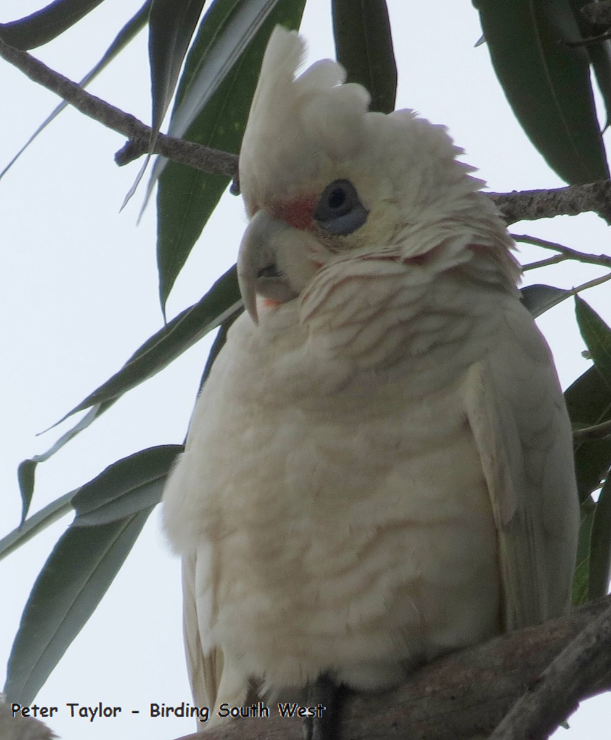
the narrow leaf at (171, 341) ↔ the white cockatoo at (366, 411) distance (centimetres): 13.2
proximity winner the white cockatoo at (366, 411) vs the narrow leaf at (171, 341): white cockatoo
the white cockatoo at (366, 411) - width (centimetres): 14.5
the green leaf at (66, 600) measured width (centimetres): 2.9
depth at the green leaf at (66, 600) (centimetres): 65.0
